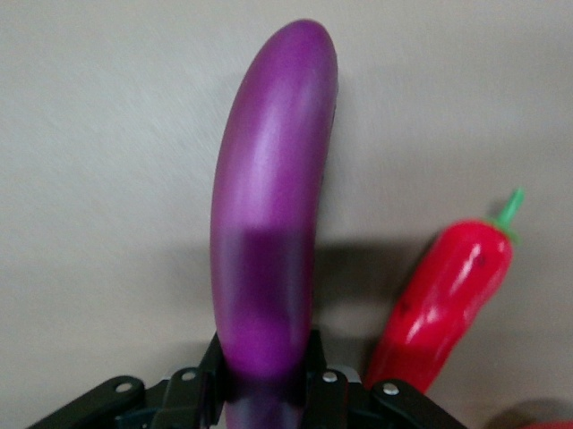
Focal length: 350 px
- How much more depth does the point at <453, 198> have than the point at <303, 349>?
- 0.042 metres
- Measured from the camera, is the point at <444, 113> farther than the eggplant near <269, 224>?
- yes
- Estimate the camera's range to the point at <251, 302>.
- 0.110 metres
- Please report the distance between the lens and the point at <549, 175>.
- 0.165 metres
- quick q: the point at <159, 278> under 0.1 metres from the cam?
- no
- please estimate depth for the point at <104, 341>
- 0.167 metres
